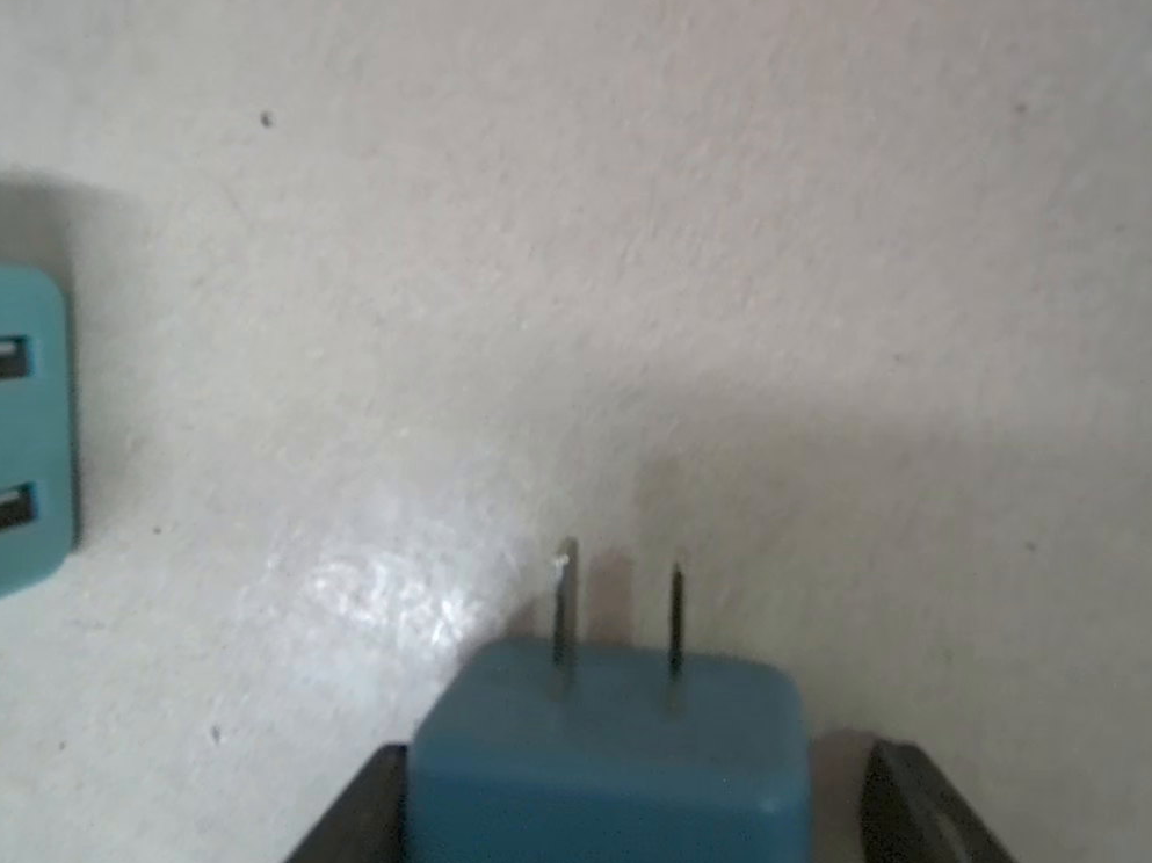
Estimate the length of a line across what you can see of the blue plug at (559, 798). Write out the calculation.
Actual size ≈ 4.0 cm
Edges: (406, 798), (809, 798)
Size in pixels = 809 - 406 = 403 px
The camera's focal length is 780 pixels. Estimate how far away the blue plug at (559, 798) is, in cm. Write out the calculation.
Depth = focal length · actual size / size in pixels = 780 · 4.0 / 403 = 7.7 cm
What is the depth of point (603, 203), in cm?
9.7
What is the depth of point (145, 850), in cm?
11.3
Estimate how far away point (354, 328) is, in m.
0.10
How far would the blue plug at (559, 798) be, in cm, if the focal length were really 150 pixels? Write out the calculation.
Depth = focal length · actual size / size in pixels = 150 · 4.0 / 403 = 1.5 cm
